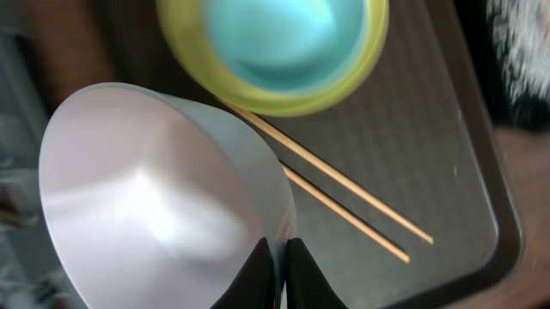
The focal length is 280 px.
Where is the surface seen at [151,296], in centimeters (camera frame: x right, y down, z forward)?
(-6.1, 6.9, 13.5)

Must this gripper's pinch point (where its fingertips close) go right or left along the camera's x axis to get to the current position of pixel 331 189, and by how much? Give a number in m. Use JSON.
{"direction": "right", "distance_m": 0.050}

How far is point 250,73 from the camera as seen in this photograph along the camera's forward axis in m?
0.243

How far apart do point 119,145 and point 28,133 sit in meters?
0.126

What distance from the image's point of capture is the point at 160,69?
243 mm

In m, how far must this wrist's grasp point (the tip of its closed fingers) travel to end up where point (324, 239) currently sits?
0.175

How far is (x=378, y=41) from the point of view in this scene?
242 mm

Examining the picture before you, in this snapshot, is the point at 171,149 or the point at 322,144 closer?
the point at 171,149

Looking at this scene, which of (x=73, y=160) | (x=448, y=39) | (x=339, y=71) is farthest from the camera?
(x=448, y=39)

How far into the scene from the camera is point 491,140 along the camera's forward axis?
0.258 m

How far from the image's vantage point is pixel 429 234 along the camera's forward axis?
26.5 centimetres

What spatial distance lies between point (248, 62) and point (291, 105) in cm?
5.3

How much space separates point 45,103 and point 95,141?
162 millimetres

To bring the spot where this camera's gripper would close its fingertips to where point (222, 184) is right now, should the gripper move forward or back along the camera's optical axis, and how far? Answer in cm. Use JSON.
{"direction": "forward", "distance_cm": 4.1}

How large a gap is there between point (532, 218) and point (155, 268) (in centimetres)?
34.2

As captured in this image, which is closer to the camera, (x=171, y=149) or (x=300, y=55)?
(x=171, y=149)

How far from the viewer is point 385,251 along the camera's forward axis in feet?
0.860

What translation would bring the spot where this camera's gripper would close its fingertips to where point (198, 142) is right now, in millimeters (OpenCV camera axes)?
(-37, -40, 40)

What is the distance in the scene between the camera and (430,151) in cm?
26.1

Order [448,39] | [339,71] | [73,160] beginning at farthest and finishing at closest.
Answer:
1. [448,39]
2. [339,71]
3. [73,160]

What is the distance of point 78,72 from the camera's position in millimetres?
242

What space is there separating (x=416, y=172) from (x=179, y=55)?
240 mm

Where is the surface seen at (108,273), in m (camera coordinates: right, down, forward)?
(-0.081, 0.057, 0.133)

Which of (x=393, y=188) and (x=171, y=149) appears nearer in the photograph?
(x=171, y=149)

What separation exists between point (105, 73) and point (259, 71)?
0.134m

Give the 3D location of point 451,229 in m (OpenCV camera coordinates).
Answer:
(0.167, 0.072, 0.266)

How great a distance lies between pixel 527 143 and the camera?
0.270 metres
